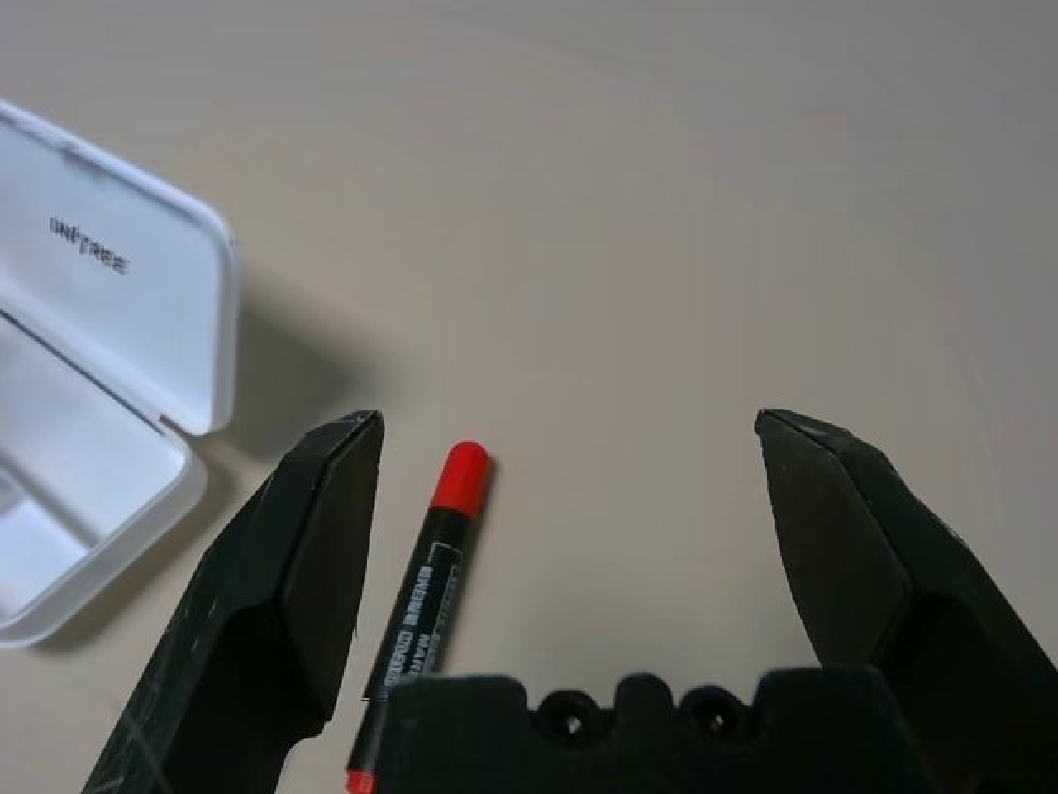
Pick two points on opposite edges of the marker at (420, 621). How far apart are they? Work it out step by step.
True span ≈ 2.2 cm
Endpoints: (392, 612), (450, 631)
Span in the image = √((450 - 392)² + (631 - 612)²) = 61 px
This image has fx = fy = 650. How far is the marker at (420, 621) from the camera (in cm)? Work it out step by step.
Depth = focal length × true span / span in the image = 650 × 2.2 / 61 = 23.4 cm
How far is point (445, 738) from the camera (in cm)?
5.8
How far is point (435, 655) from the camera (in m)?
0.218
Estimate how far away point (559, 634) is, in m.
0.220
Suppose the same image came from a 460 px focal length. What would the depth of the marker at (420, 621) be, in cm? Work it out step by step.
Depth = focal length × true span / span in the image = 460 × 2.2 / 61 = 16.6 cm
